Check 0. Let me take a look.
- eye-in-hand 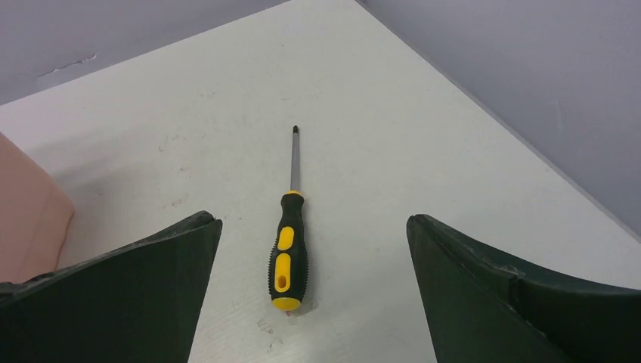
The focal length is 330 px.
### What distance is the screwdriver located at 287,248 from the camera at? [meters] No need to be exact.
Roughly 0.25 metres from the viewpoint.

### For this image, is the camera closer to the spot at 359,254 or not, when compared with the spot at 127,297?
No.

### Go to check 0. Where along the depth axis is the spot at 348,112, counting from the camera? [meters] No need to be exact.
Its depth is about 0.37 metres.

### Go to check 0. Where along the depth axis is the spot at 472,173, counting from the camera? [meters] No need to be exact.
0.29 metres, roughly.

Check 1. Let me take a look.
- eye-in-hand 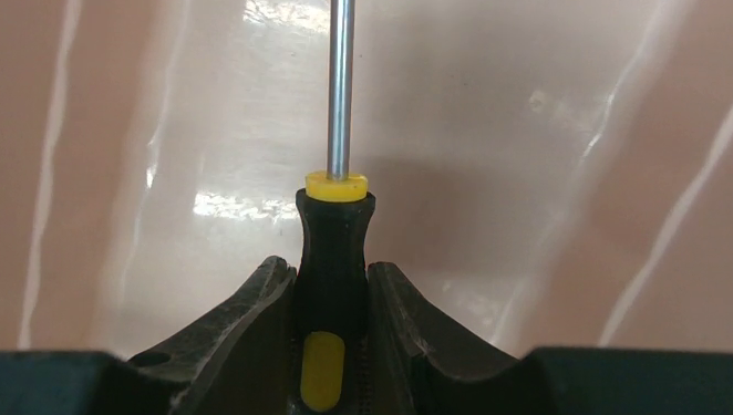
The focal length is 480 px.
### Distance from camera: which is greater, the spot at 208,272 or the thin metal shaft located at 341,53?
My answer is the spot at 208,272.

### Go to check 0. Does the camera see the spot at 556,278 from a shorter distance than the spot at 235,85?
Yes.

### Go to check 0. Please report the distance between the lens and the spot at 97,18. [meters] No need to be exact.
Roughly 0.48 metres from the viewpoint.

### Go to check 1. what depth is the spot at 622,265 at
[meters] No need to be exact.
About 0.18 metres.

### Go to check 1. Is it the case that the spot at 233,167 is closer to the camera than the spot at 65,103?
No.

